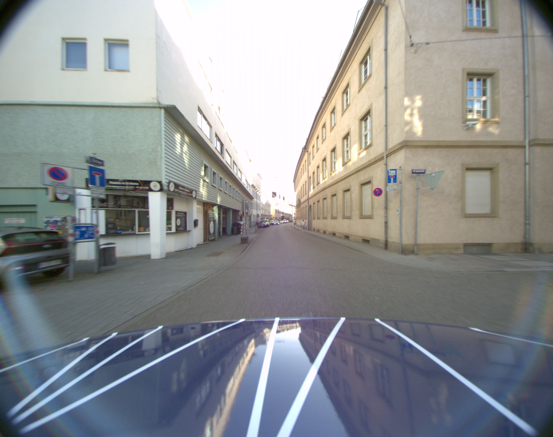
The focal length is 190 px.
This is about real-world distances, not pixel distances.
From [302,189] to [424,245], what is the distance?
31.6 meters

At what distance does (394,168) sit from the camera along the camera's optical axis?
9.05 meters

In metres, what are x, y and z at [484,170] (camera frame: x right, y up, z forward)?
(9.13, 2.21, 8.58)

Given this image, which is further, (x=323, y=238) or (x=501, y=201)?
(x=323, y=238)

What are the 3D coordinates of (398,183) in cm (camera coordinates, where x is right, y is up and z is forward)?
(553, 170, 887)

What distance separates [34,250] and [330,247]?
476 inches

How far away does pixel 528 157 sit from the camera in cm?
856

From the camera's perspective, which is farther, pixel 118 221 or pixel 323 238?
pixel 323 238

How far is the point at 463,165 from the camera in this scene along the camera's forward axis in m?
8.55

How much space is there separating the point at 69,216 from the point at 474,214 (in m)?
17.3

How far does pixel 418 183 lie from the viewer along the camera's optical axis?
8173 millimetres

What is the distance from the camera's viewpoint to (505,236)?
28.4ft

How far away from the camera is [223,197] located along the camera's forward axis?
696 inches

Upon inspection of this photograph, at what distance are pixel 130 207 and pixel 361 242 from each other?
12673 mm

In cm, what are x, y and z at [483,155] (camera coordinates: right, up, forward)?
(911, 285, 858)

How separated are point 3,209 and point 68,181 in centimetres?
577

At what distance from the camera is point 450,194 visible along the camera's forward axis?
28.0 feet

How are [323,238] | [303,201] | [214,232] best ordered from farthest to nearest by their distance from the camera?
[303,201], [323,238], [214,232]

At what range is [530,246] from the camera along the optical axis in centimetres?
857

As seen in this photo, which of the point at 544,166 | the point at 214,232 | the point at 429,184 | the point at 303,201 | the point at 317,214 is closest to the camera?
the point at 429,184

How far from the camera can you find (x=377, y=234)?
1067 cm

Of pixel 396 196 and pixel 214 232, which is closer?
pixel 396 196

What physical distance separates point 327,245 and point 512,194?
9.04 metres
